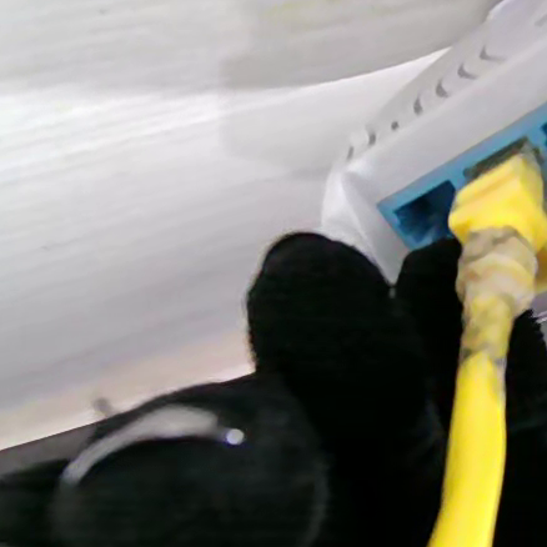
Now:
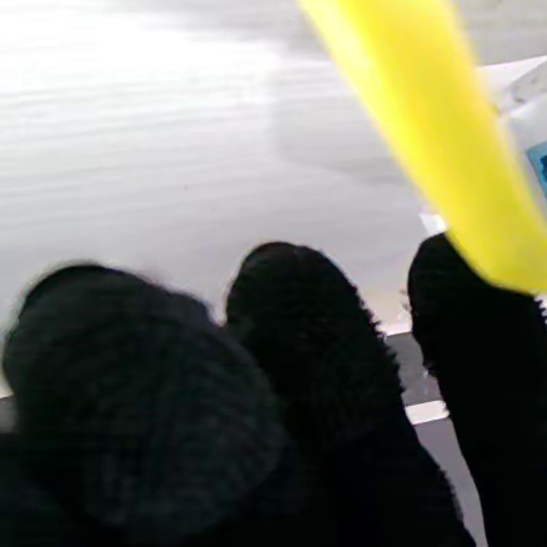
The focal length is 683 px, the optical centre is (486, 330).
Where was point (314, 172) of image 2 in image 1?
[192, 207]
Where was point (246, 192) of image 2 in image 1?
[121, 240]
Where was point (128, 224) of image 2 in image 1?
out of view
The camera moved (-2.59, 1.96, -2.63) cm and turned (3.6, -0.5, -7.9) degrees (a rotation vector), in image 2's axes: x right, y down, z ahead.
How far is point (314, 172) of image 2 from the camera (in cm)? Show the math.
Same point in image 1: (192, 207)
Lens distortion: small
Corrected for the turn = (192, 207) rotated by (-3.6, 0.5, 7.9) degrees = (219, 213)
Disparity in x = 219 - 314 = -95 px
Pixels from centre = 219 - 486 = -267 px
Depth = (focal length × move right - pixels from centre × move ahead) / disparity = (683 × (-2.59) - (-267) × (-2.63)) / (-95) = (-1768.97 - 702.21) / (-95) = -2471.18 / (-95) = 26.0 cm
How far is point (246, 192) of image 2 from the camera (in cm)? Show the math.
Same point in image 1: (121, 240)
Lens distortion: small
Corrected for the turn = (121, 240) rotated by (-3.6, 0.5, 7.9) degrees = (144, 235)
Disparity in x = 144 - 246 = -102 px
Pixels from centre = 144 - 486 = -342 px
Depth = (focal length × move right - pixels from centre × move ahead) / disparity = (683 × (-2.59) - (-342) × (-2.63)) / (-102) = (-1768.97 - 899.46) / (-102) = -2668.43 / (-102) = 26.2 cm
